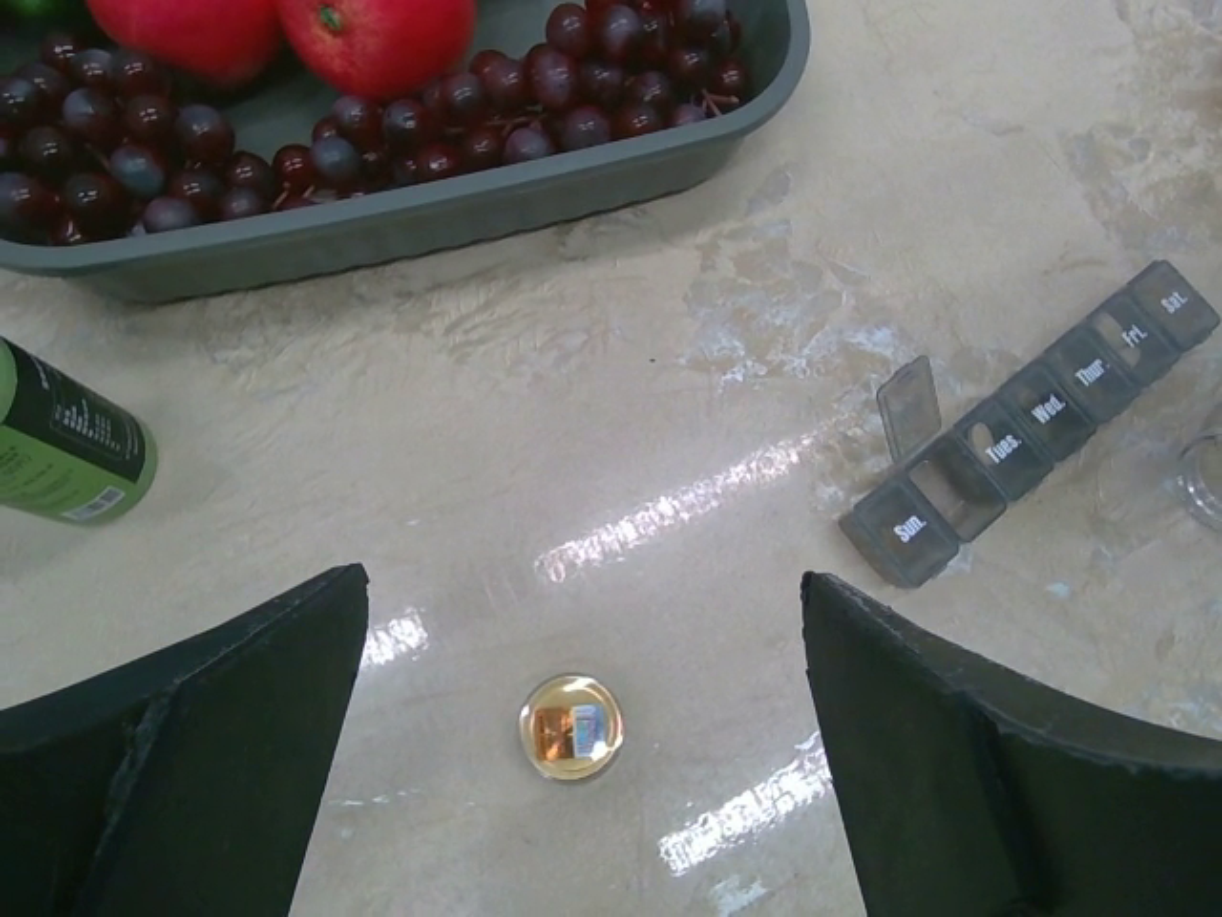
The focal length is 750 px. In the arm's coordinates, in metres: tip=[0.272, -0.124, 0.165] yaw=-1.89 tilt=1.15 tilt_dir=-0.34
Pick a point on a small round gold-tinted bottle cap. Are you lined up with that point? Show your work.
Small round gold-tinted bottle cap: pixel (569, 725)
Spot straight below the gripper: (584, 643)
Error right in the image ≈ -0.005 m
Error up in the image ≈ -0.030 m
Image right, in the arm's axes = (cos(yaw), sin(yaw)) = (cos(-1.89), sin(-1.89)) = (-0.314, -0.949)
Image up, in the arm's axes = (-sin(yaw), cos(yaw)) = (0.949, -0.314)
Move = error right · image right + error up · image up = -0.005 · (-0.314, -0.949) + (-0.030) · (0.949, -0.314) = (-0.027, 0.014) m
Goal = tip + move = (0.272, -0.124) + (-0.027, 0.014) = (0.245, -0.110) m
Distance to move = √((-0.027)² + 0.014²) = 0.030 m
Lined up (within 0.02 m)? 0.030 ≥ 0.02, so no
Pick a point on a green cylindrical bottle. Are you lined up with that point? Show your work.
Green cylindrical bottle: pixel (79, 459)
Spot straight below the gripper: (584, 643)
Error right in the image ≈ -0.173 m
Error up in the image ≈ 0.058 m
Image right, in the arm's axes = (cos(yaw), sin(yaw)) = (cos(-1.89), sin(-1.89)) = (-0.314, -0.949)
Image up, in the arm's axes = (-sin(yaw), cos(yaw)) = (0.949, -0.314)
Move = error right · image right + error up · image up = -0.173 · (-0.314, -0.949) + 0.058 · (0.949, -0.314) = (0.109, 0.146) m
Goal = tip + move = (0.272, -0.124) + (0.109, 0.146) = (0.381, 0.022) m
Distance to move = √(0.109² + 0.146²) = 0.182 m
Lined up (within 0.02 m)? 0.182 ≥ 0.02, so no
